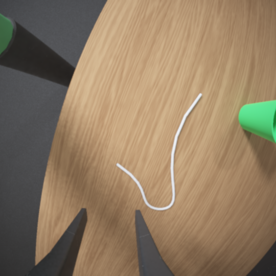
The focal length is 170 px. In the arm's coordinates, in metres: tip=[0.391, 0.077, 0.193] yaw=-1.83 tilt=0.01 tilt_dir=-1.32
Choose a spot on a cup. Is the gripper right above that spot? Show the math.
Cup: pixel (263, 120)
Where the gripper would land: (115, 163)
Error right in the image: about 0.211 m
Error up in the image: about 0.081 m
Image right, in the arm's axes = (cos(yaw), sin(yaw)) = (cos(-1.83), sin(-1.83)) = (-0.256, -0.967)
Image up, in the arm's axes = (-sin(yaw), cos(yaw)) = (0.967, -0.256)
Move = error right * image right + error up * image up = 0.211 * (-0.256, -0.967) + 0.081 * (0.967, -0.256) = (0.024, -0.225) m
New position = tip + move = (0.391, 0.077) + (0.024, -0.225) = (0.415, -0.148) m
Length of the move = sqrt(0.024^2 + (-0.225)^2) = 0.226 m
Lined up (within 0.02 m)? 0.226 >= 0.02, so no
